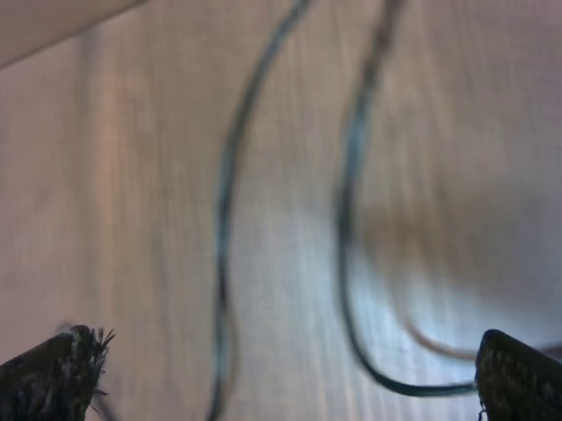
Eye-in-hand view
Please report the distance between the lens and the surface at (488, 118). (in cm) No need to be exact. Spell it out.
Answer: Seventeen centimetres.
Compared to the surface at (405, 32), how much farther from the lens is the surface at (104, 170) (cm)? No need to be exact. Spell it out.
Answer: Nine centimetres.
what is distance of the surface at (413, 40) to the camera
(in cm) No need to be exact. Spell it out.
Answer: Nineteen centimetres.
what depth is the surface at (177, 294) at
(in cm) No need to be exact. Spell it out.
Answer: Twenty-five centimetres.
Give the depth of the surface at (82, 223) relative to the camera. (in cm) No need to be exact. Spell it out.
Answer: Twenty-nine centimetres.
